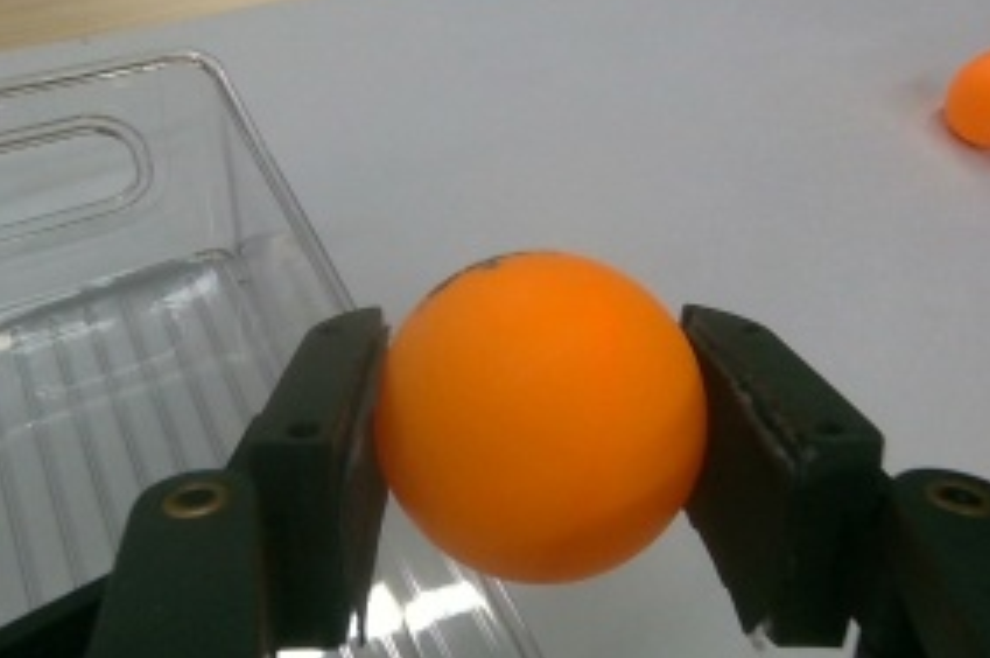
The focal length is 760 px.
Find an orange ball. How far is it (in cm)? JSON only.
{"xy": [543, 390], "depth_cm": 6.6}
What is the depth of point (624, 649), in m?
0.19
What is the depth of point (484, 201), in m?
0.27
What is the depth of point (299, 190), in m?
0.26
